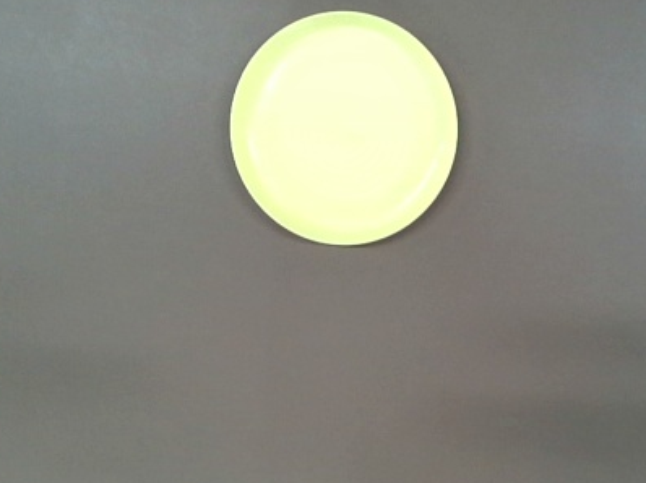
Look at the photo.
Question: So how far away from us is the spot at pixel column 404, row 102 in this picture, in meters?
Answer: 0.525 m.

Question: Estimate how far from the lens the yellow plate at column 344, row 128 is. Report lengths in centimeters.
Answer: 53.4 cm.

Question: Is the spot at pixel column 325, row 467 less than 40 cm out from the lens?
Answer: No.

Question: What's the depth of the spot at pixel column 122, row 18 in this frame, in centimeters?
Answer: 54.8 cm.

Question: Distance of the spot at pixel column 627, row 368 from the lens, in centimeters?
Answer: 54.1 cm.

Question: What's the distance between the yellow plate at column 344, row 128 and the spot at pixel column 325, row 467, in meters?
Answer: 0.312 m.

